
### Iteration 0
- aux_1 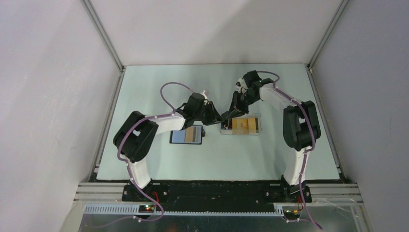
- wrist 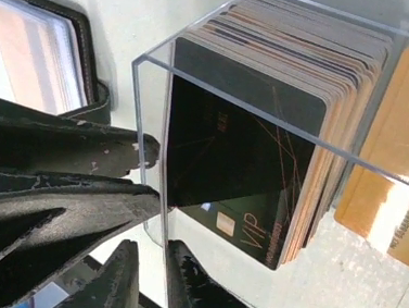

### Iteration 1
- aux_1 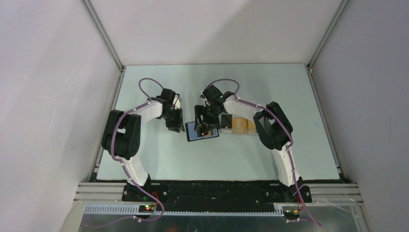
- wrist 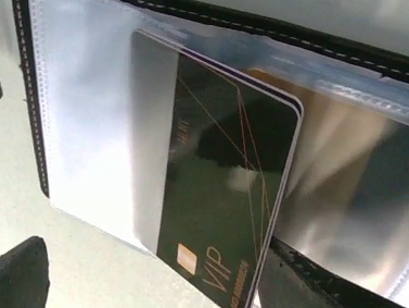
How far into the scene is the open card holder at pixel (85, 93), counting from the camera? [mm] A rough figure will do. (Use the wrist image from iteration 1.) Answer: 154 mm
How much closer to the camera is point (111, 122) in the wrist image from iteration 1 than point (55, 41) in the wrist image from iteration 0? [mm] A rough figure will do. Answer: 109 mm
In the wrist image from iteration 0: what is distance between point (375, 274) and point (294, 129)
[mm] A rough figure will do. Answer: 124 mm
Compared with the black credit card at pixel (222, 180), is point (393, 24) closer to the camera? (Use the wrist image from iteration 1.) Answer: Yes
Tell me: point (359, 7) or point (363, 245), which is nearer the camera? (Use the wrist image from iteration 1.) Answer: Point (359, 7)
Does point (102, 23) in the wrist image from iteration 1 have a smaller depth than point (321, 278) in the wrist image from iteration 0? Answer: Yes
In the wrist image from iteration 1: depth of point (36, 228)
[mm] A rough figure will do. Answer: 234 mm
